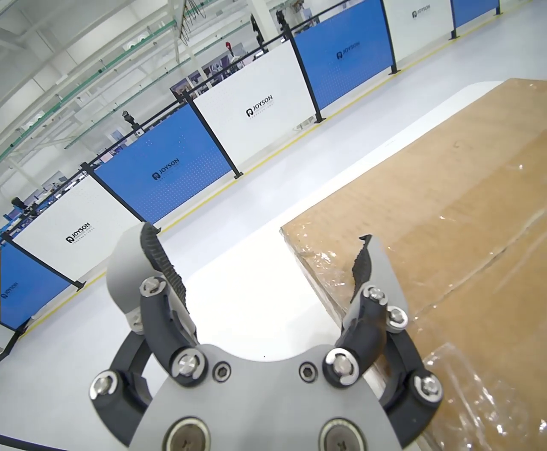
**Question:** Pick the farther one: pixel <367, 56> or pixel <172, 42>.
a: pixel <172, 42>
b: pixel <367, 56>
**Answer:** a

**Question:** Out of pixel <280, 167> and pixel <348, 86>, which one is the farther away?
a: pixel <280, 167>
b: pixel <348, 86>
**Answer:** b

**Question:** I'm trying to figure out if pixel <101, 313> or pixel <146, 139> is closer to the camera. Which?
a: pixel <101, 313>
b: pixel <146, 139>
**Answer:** a

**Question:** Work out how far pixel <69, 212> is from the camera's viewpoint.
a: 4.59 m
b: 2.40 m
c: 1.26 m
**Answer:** b

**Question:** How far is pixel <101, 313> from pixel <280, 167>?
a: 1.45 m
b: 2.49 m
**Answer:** b

